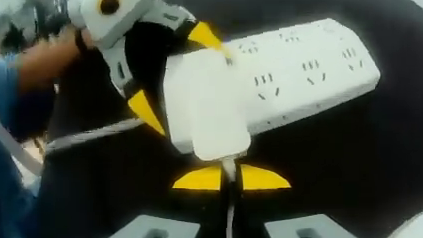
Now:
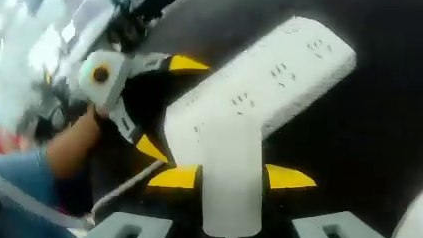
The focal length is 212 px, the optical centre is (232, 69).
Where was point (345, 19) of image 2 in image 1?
[371, 41]
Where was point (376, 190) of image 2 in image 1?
[367, 210]
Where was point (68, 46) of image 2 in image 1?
out of view
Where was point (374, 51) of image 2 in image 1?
[391, 83]
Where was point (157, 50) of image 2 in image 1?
out of view
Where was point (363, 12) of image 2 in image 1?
[388, 43]
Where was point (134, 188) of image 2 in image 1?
[101, 138]
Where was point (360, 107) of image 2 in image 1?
[370, 129]
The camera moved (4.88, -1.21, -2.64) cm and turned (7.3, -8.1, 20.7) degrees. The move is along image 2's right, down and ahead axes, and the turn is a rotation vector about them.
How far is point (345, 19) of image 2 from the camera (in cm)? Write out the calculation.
In image 1: (371, 41)
Lens distortion: too large to triangulate
Depth by eye: about 24.2 cm
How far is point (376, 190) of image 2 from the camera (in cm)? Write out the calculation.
In image 1: (367, 210)
Lens distortion: too large to triangulate
Depth by eye: about 10.7 cm
